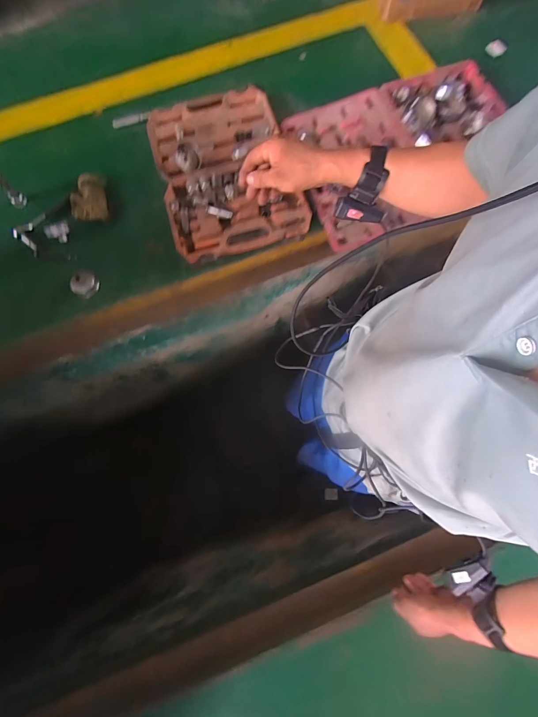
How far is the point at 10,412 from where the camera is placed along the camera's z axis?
1.14 m

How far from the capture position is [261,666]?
2.308ft

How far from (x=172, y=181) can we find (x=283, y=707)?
134.0 centimetres

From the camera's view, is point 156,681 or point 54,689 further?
point 54,689

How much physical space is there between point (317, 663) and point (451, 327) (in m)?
0.84

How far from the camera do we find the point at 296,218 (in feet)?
3.03

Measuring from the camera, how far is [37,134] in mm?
1003

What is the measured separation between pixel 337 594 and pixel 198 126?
142.3cm

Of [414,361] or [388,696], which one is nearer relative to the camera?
[414,361]

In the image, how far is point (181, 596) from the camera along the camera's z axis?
110.0cm

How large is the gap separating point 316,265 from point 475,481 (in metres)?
0.84

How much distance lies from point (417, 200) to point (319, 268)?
0.59 metres

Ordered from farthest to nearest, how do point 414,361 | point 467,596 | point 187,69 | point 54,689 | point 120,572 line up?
1. point 120,572
2. point 187,69
3. point 54,689
4. point 467,596
5. point 414,361

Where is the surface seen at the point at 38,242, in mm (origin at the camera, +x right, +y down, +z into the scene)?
(-654, -329, 915)

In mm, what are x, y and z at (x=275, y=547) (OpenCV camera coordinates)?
(25, 703, 1200)

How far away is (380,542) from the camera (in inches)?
34.59

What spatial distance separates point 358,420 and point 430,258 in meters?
0.95

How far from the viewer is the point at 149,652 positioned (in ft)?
2.58

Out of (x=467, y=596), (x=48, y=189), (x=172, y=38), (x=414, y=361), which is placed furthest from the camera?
(x=172, y=38)

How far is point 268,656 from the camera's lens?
27.96 inches

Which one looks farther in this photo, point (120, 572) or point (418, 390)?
point (120, 572)

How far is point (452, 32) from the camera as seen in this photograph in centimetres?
119.6

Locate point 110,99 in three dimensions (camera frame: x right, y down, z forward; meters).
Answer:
(-0.565, -0.922, 1.147)
